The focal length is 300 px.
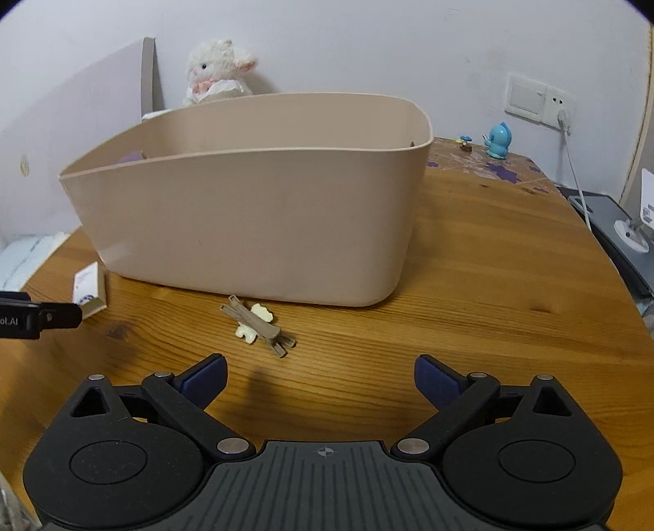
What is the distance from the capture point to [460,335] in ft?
0.656

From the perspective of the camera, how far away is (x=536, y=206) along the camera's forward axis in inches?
13.73

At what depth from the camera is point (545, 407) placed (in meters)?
0.072

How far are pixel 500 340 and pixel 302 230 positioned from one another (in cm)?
15.9

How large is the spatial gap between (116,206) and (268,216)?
115 millimetres

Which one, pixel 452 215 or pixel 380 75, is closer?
pixel 452 215

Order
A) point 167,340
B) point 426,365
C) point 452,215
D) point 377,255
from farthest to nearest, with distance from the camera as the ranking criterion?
point 452,215 → point 167,340 → point 377,255 → point 426,365

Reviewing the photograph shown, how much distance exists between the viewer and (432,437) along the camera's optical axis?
0.199 ft

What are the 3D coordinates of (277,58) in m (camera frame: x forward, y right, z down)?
(0.505, -0.102, -0.478)

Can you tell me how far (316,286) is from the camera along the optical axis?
0.198 metres

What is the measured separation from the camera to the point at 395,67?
0.479m

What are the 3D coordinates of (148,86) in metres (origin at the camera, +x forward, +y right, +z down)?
(0.529, -0.431, -0.485)

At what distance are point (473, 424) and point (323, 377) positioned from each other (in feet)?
0.400

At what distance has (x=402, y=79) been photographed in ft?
1.625

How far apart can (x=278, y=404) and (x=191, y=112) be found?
1.125 ft

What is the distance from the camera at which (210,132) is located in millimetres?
322

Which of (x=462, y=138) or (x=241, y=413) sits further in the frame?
(x=462, y=138)

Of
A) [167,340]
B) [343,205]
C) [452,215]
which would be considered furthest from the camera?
[452,215]

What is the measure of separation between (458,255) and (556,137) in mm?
530

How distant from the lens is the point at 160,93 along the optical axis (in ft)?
1.908

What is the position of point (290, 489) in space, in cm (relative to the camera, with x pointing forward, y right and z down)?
(4.5, -0.6, 3.6)

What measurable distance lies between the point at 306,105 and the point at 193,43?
499 mm

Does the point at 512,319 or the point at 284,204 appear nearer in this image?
the point at 284,204
